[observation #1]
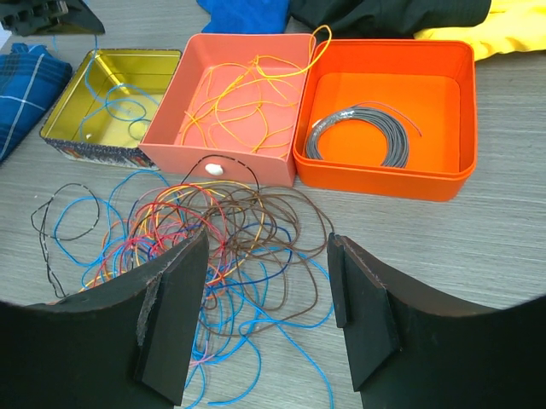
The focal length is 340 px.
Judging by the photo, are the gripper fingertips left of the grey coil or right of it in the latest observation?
Left
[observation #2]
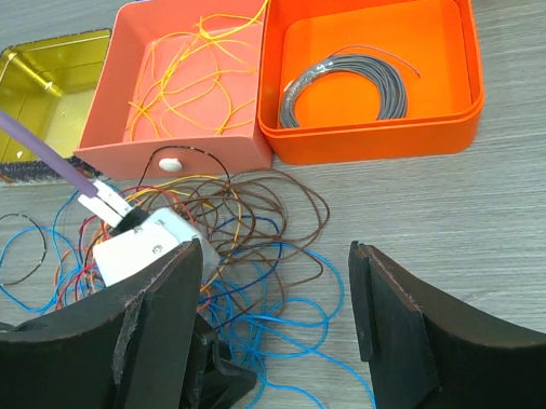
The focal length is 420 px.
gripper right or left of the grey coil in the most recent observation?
Left
